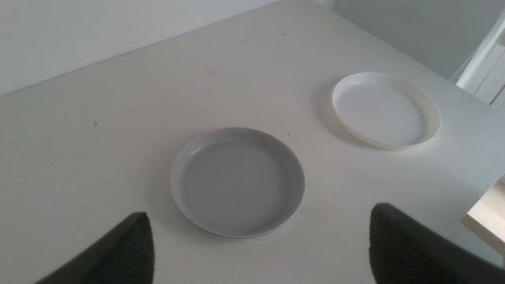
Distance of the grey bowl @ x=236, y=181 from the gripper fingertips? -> 383 millimeters
